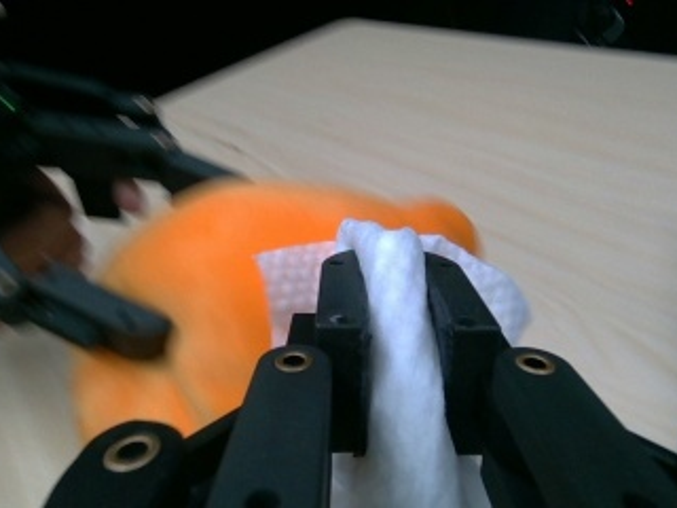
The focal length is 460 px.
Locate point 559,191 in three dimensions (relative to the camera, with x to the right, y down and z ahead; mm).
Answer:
(146, -41, 302)

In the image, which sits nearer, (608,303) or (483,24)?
(608,303)

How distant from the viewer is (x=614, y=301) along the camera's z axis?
22.9 cm

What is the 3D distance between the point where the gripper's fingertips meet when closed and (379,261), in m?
0.02

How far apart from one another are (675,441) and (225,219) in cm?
18.7

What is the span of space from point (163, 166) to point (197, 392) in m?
0.10

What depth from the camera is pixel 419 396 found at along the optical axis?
76mm

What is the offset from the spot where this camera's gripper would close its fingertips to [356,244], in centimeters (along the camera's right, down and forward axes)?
(-0.5, -0.9, -0.6)

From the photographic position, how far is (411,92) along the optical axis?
0.46m

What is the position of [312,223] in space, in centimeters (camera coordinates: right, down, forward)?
(-0.7, -0.9, 12.8)

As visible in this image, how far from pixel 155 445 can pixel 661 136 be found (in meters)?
0.39

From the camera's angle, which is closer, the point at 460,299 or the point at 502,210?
the point at 460,299

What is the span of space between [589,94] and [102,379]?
0.43 m

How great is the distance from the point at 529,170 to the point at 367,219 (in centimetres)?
23.7

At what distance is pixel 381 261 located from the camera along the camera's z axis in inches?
3.71

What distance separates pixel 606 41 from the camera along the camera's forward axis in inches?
58.68

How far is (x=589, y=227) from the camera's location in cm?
27.2

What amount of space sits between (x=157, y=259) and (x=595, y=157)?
1.017 ft

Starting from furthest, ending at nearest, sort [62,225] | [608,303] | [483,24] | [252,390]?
[483,24] → [608,303] → [62,225] → [252,390]

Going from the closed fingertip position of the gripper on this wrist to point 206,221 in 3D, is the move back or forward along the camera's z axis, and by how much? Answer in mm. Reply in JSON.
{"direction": "forward", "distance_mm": 30}

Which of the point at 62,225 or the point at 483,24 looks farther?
the point at 483,24

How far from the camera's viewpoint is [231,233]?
5.33 inches

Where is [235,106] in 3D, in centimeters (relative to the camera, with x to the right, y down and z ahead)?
(-11.1, -15.9, 49.8)

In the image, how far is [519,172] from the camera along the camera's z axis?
0.33m

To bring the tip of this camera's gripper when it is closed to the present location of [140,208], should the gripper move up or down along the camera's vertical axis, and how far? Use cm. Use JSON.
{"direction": "up", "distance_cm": 2.6}

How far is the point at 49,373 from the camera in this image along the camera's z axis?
25.1 cm

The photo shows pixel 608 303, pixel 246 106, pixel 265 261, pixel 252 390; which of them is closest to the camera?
pixel 252 390
